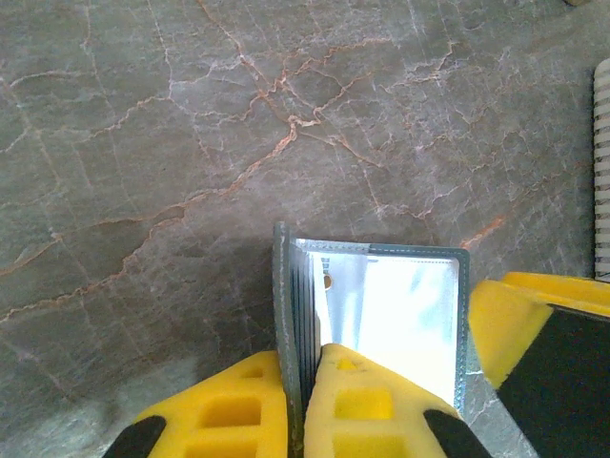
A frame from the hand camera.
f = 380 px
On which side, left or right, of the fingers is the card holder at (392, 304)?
right
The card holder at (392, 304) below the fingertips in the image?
no
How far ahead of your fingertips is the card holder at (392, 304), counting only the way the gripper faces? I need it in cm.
6.2
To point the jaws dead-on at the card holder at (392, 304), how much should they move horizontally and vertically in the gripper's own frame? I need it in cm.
right by 3.7 / down by 2.6
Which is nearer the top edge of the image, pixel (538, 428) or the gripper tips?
the gripper tips
